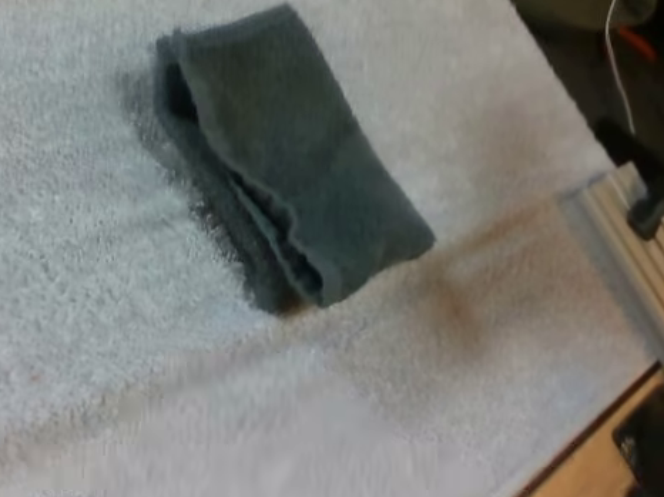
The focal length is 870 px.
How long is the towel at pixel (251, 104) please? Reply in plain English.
The true length of the towel at pixel (251, 104), not its pixel size, is 0.146 meters.
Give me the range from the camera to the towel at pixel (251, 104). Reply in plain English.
In camera coordinates, the towel at pixel (251, 104) has a depth of 0.425 meters.
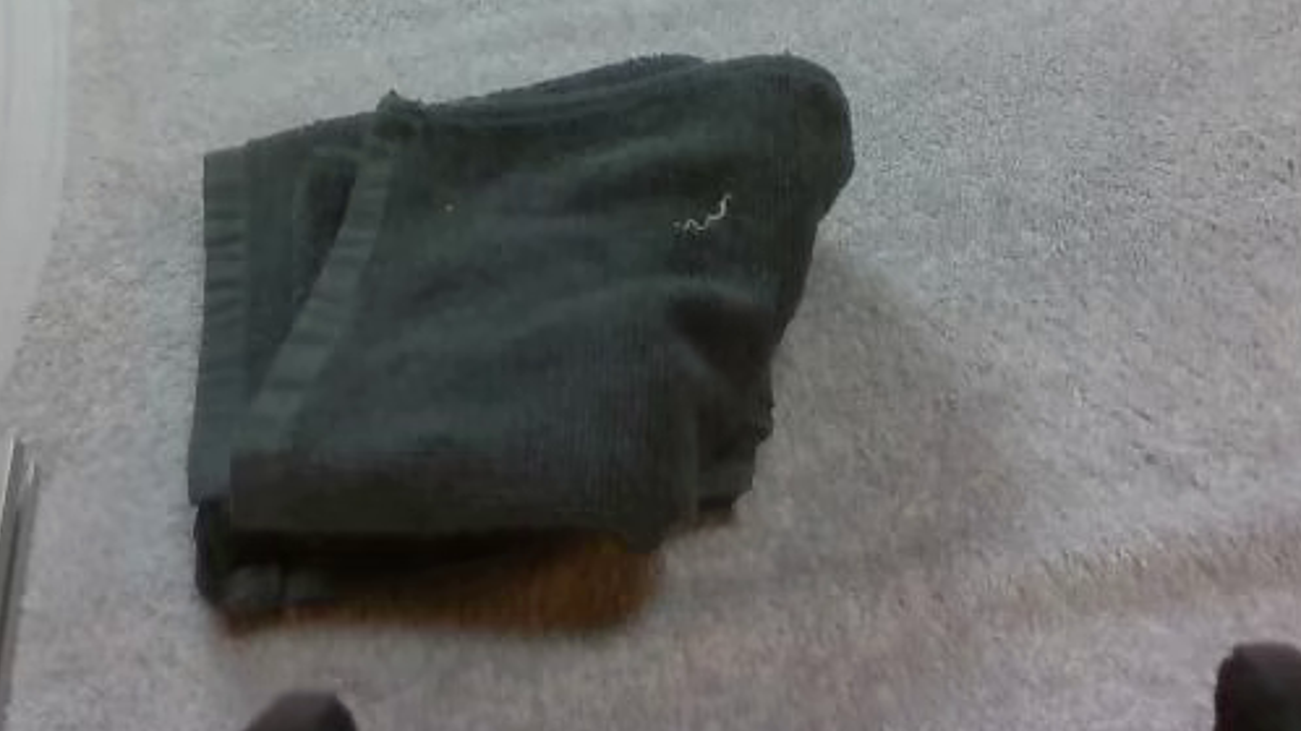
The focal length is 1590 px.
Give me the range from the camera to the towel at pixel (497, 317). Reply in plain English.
In camera coordinates, the towel at pixel (497, 317) has a depth of 0.424 meters.
